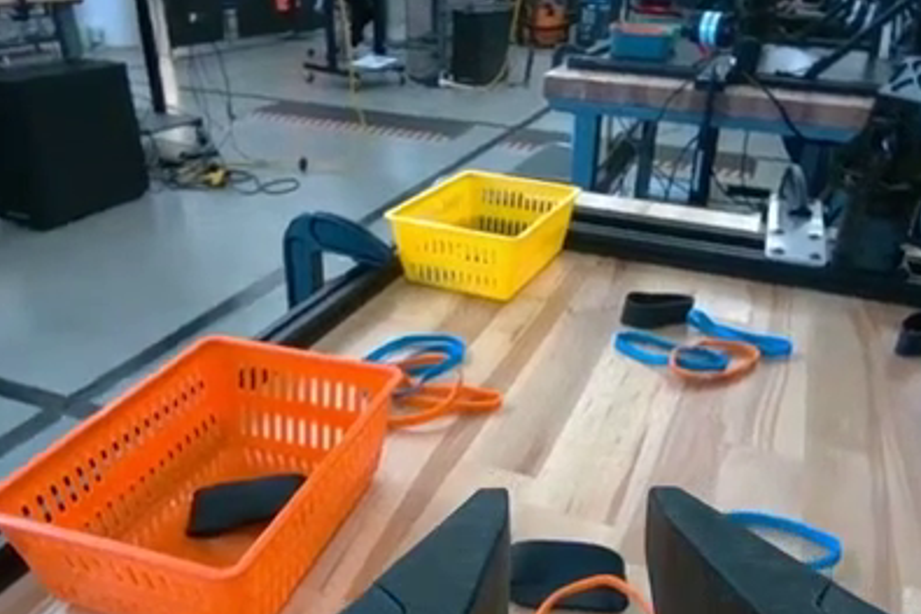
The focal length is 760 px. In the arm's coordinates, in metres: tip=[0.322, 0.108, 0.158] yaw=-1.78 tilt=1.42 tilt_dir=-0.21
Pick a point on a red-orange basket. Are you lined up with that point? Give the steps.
Red-orange basket: at (169, 580)
Spot straight below the gripper: below the image
Offset right in the image ≈ -0.130 m
Offset up in the image ≈ 0.112 m
Image right, in the arm's axes = (cos(yaw), sin(yaw)) = (cos(-1.78), sin(-1.78)) = (-0.208, -0.978)
Image up, in the arm's axes = (-sin(yaw), cos(yaw)) = (0.978, -0.208)
Move = offset right × image right + offset up × image up = -0.130 × (-0.208, -0.978) + 0.112 × (0.978, -0.208) = (0.137, 0.104) m
New position = tip + move = (0.322, 0.108) + (0.137, 0.104) = (0.459, 0.212) m
Distance to move = √(0.137² + 0.104²) = 0.172 m
Lined up (within 0.02 m)? 0.172 ≥ 0.02, so no
